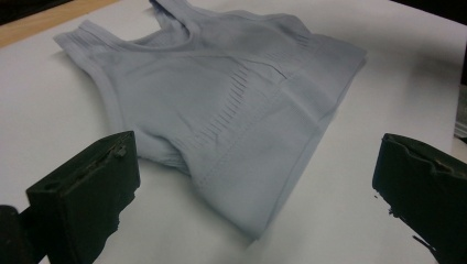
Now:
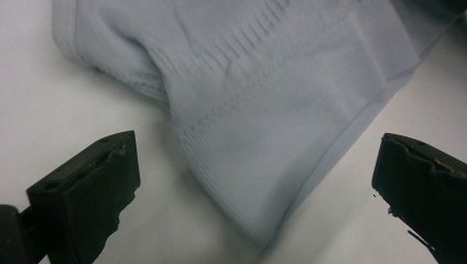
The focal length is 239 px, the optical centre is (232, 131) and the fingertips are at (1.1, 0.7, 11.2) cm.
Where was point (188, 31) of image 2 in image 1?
[189, 123]
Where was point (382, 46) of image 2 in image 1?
[309, 100]
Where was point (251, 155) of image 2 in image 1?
[242, 186]
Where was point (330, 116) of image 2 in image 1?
[287, 151]
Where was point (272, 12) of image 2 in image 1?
[235, 99]
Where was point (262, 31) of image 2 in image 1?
[231, 112]
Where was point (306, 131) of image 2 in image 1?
[273, 164]
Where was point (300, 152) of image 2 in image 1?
[272, 178]
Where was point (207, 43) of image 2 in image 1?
[201, 127]
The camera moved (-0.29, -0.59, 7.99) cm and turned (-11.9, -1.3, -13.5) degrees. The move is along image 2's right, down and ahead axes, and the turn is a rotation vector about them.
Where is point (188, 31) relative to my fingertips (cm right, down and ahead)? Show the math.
Match in image 1: (189, 123)
Lens distortion: small
With the camera's turn undone = (189, 123) rotated by (11.9, 1.3, 13.5) degrees = (202, 63)
Parallax in y = 63 - 31 = 32 px
Pixels from centre = 63 - 131 = -68 px
Depth = (focal length × move down - pixels from centre × move ahead) / parallax = (239 × (-0.59) - (-68) × 7.99) / 32 = (-141.01 - (-543.32)) / 32 = 402.31 / 32 = 12.6 cm
Right of the camera = (x - centre x) × depth / focal length = (188 - 232) × 12.6 / 239 = -2.3 cm
Down from the camera = (y - centre y) × depth / focal length = (31 - 131) × 12.6 / 239 = -5.3 cm
Offset = (right, down, depth) - fingertips = (-2.3, -5.3, 12.6) - (1.1, 0.7, 11.2) = (-3.4, -6.0, 1.4) cm
Is that point where the fingertips would close? no
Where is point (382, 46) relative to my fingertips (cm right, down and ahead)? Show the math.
Match in image 1: (309, 100)
Lens distortion: small
With the camera's turn undone = (309, 100) rotated by (11.9, 1.3, 13.5) degrees = (330, 68)
Parallax in x = 330 - 382 = -52 px
Pixels from centre = 330 - 232 = 98 px
Depth = (focal length × move right - pixels from centre × move ahead) / parallax = (239 × (-0.29) - 98 × 7.99) / (-52) = (-69.31 - 783.02) / (-52) = -852.33 / (-52) = 16.4 cm
Right of the camera = (x - centre x) × depth / focal length = (382 - 232) × 16.4 / 239 = 10.3 cm
Down from the camera = (y - centre y) × depth / focal length = (46 - 131) × 16.4 / 239 = -5.8 cm
Offset = (right, down, depth) - fingertips = (10.3, -5.8, 16.4) - (1.1, 0.7, 11.2) = (9.2, -6.5, 5.2) cm
Is that point where the fingertips would close? no
